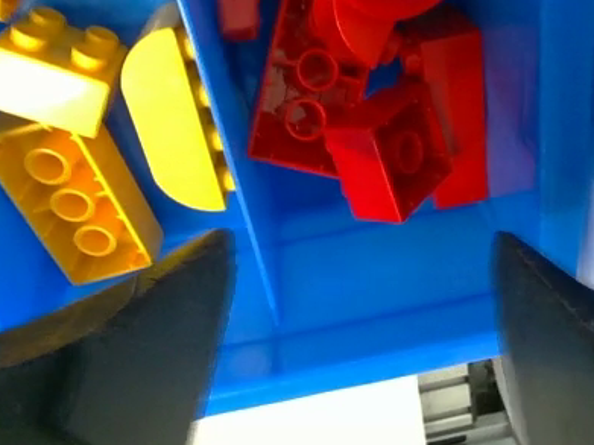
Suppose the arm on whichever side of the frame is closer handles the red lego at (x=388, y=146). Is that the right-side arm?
yes
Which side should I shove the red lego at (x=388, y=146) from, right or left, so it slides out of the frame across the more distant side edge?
right
